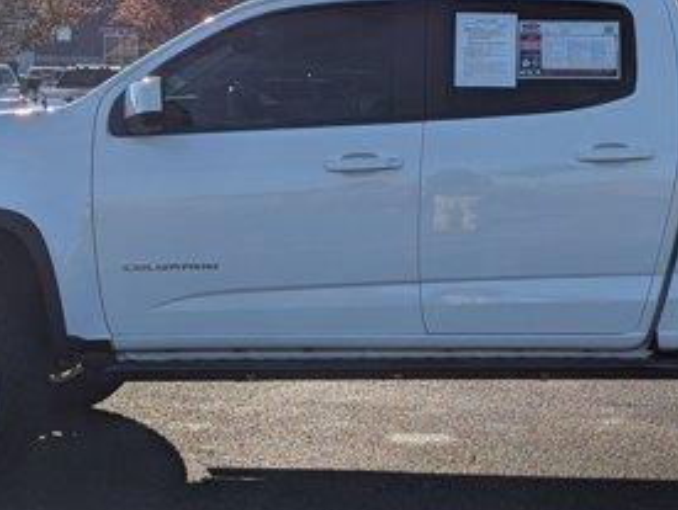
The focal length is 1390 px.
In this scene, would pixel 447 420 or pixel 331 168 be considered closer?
pixel 331 168

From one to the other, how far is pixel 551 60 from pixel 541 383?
9.48 ft

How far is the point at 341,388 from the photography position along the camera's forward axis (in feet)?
25.5

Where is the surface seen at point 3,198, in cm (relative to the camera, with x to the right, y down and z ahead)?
(-129, -22, 551)

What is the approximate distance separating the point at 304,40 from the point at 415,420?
7.41ft

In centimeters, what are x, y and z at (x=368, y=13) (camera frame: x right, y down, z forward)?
(12, -97, 555)

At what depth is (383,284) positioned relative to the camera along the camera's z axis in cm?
537

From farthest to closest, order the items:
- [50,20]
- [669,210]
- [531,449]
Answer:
[50,20] > [531,449] > [669,210]

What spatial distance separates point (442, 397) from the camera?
7.47m

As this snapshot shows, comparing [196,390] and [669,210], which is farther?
[196,390]

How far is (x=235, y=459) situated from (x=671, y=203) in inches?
89.8

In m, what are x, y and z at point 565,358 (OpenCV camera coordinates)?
(0.89, 0.41, 5.38)

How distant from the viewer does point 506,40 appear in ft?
17.8

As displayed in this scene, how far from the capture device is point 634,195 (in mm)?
5209

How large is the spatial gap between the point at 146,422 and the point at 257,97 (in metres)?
2.11

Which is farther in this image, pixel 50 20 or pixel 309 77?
pixel 50 20

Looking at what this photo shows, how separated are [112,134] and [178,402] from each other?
2.24 metres

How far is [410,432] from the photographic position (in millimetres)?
6700

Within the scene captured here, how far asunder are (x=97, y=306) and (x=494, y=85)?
1.77 metres

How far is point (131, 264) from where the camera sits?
18.0 feet

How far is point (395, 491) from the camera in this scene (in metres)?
5.71

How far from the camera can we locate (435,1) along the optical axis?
5524mm

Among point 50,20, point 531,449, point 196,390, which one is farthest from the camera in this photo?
point 50,20
